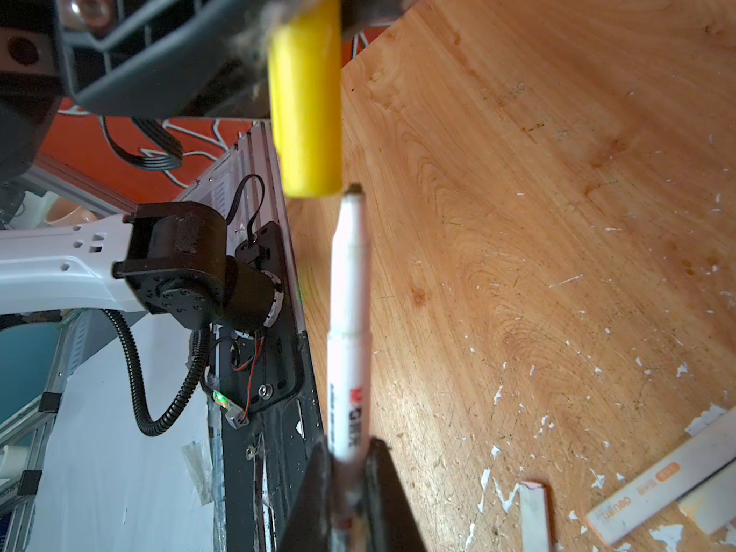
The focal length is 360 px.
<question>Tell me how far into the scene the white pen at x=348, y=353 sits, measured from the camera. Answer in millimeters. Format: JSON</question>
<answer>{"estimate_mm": 79}</answer>
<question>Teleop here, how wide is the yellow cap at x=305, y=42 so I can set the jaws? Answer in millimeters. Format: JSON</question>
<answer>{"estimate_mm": 11}</answer>
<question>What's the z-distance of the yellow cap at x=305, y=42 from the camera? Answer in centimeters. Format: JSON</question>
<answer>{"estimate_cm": 5.5}</answer>
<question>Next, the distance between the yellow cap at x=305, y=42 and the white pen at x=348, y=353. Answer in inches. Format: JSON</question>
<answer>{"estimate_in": 2.2}</answer>
